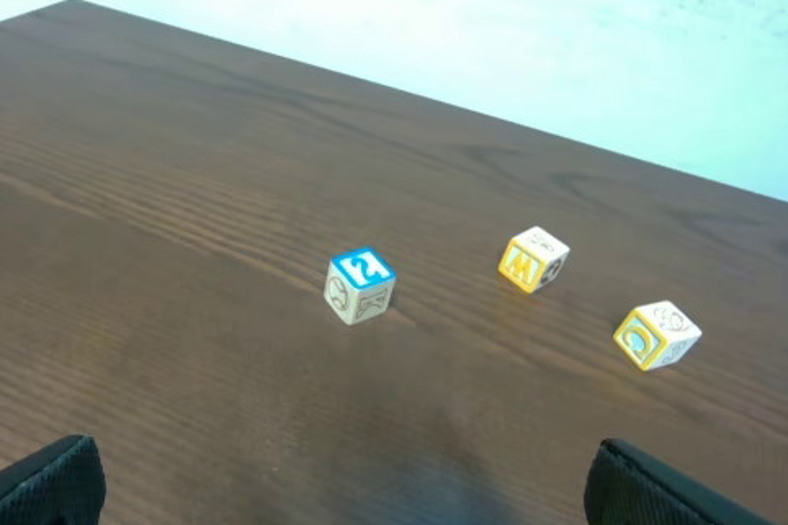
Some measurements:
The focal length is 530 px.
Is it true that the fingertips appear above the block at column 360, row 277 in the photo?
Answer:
no
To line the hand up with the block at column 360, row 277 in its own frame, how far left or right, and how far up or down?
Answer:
1.1 cm to the right and 6.1 cm down
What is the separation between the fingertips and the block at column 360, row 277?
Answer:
21.2 cm
